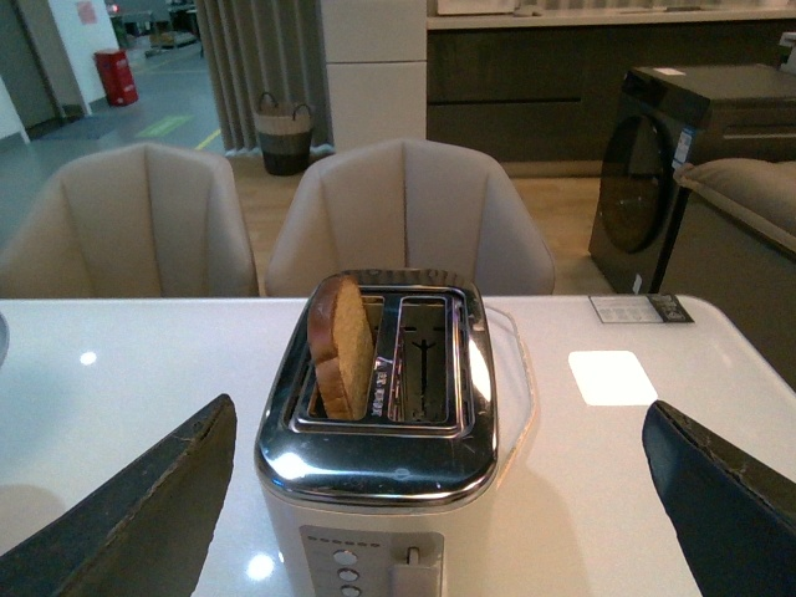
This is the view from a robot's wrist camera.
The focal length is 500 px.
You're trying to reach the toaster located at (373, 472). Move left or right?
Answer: left
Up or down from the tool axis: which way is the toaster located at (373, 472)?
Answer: down
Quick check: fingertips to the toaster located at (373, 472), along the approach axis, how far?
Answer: 11.7 cm
